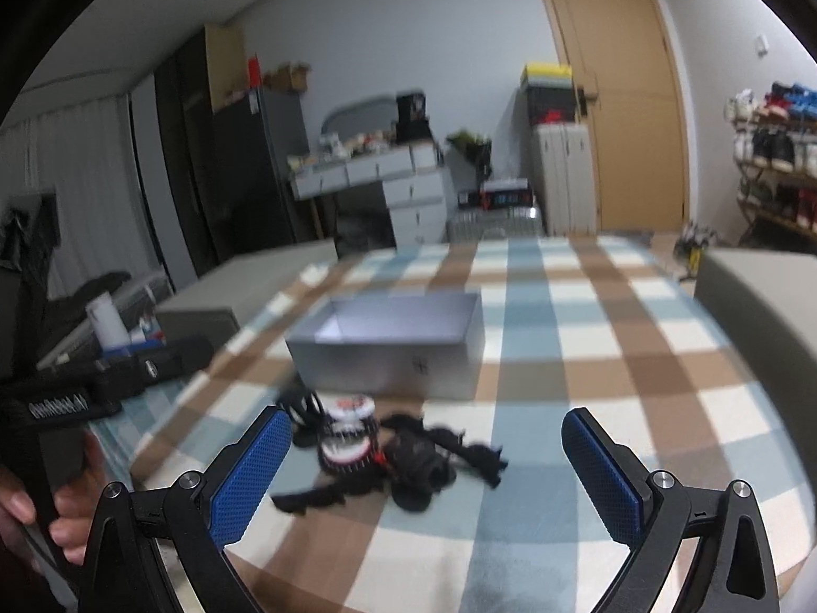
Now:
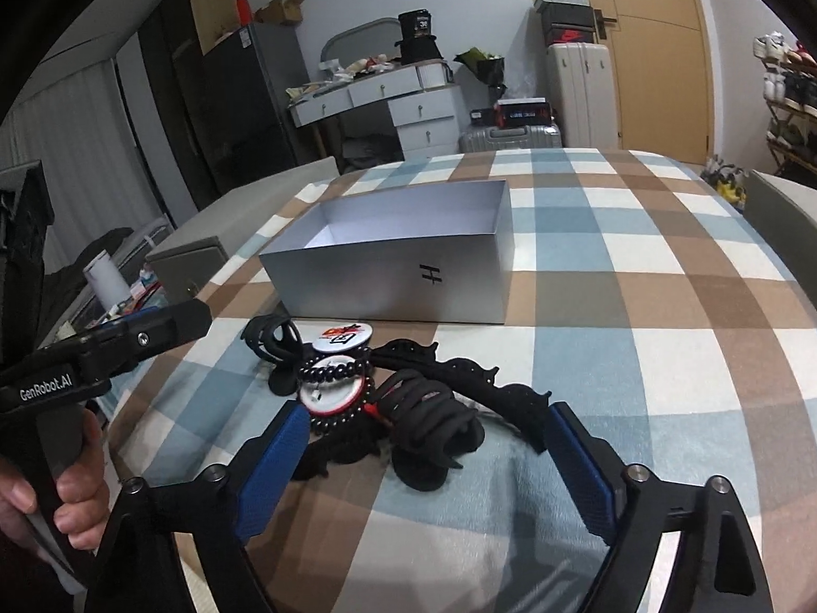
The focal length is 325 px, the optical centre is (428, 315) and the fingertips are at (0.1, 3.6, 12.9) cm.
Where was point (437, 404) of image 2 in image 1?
[424, 449]
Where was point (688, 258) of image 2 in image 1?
[628, 341]
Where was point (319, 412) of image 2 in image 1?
[337, 462]
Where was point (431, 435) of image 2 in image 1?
[420, 470]
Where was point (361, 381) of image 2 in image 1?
[369, 440]
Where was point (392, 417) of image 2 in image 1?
[392, 461]
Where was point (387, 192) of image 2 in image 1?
[384, 295]
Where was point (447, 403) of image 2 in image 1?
[430, 451]
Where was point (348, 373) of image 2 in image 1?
[359, 435]
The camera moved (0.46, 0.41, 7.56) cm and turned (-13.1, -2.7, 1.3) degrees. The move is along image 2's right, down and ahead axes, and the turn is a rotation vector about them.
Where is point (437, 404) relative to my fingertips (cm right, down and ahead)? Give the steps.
Match in image 1: (424, 449)
Lens distortion: too large to triangulate
Depth by eye ≈ 12.3 cm
Right of the camera = (x - centre x) × depth / focal length = (437 - 428) × 12.3 / 325 = 0.3 cm
Down from the camera = (y - centre y) × depth / focal length = (404 - 315) × 12.3 / 325 = 3.4 cm
Offset = (right, down, depth) - fingertips = (0.3, 3.4, 12.3) - (0.1, 3.6, 12.9) = (0.2, -0.2, -0.6) cm
Between the fingers? yes
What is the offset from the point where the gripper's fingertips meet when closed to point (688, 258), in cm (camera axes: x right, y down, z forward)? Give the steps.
Match in image 1: (628, 341)
Lens distortion: too large to triangulate
Depth by eye ≈ 20.7 cm
Right of the camera ≈ 22.1 cm
Down from the camera ≈ -4.8 cm
Offset = (right, down, depth) - fingertips = (22.1, -4.8, 20.7) - (0.1, 3.6, 12.9) = (22.0, -8.4, 7.8) cm
Between the fingers? no
